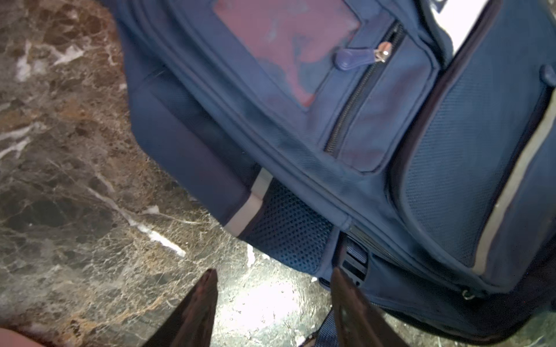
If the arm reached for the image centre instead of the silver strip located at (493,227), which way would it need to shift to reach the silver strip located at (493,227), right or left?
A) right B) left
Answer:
A) right
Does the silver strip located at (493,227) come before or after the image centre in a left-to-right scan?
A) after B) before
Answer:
A) after
